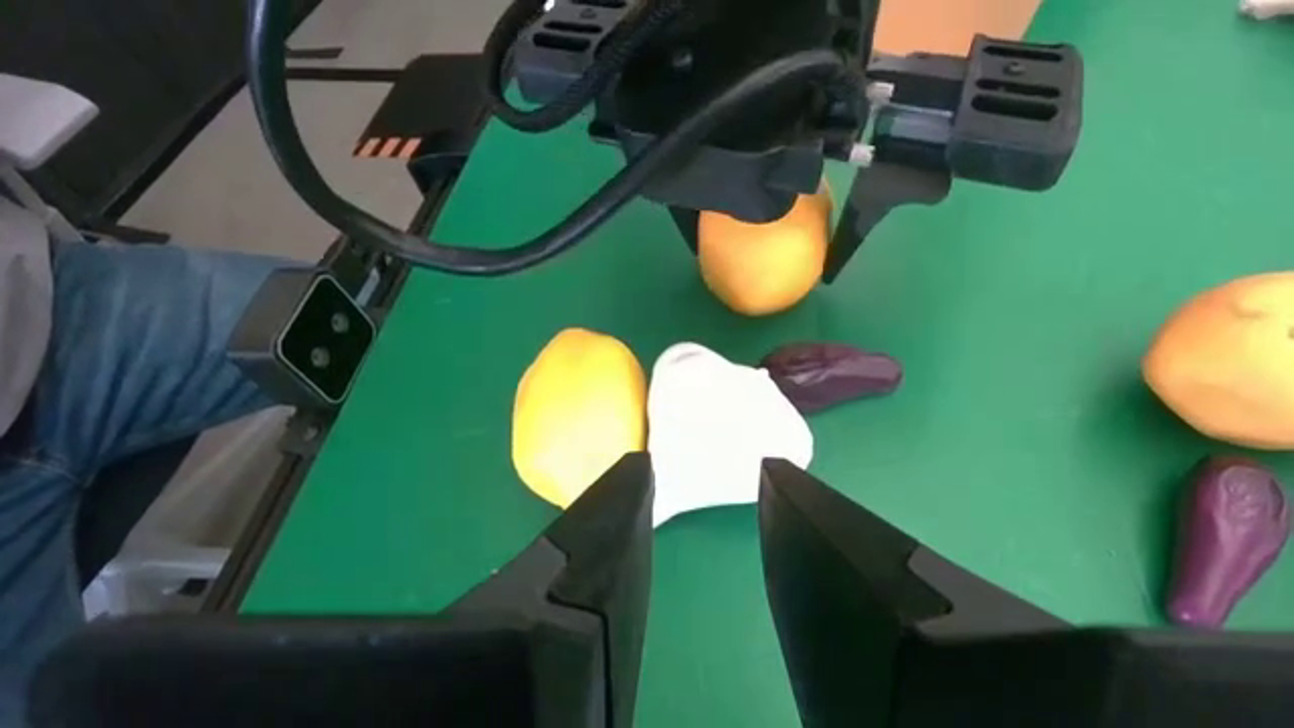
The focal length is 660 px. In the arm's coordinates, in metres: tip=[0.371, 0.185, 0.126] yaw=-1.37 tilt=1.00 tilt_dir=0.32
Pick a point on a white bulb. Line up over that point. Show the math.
White bulb: pixel (712, 433)
Going straight down, the gripper lands at: (752, 651)
Gap right in the image ≈ -0.005 m
Gap up in the image ≈ 0.057 m
Image right, in the arm's axes = (cos(yaw), sin(yaw)) = (cos(-1.37), sin(-1.37)) = (0.199, -0.980)
Image up, in the arm's axes = (-sin(yaw), cos(yaw)) = (0.980, 0.199)
Move = gap right · image right + gap up · image up = -0.005 · (0.199, -0.980) + 0.057 · (0.980, 0.199) = (0.055, 0.016) m
Target = tip + move = (0.371, 0.185) + (0.055, 0.016) = (0.426, 0.201) m
Distance to move = √(0.055² + 0.016²) = 0.057 m
Lined up before moving (within 0.02 m)? 0.057 ≥ 0.02, so no
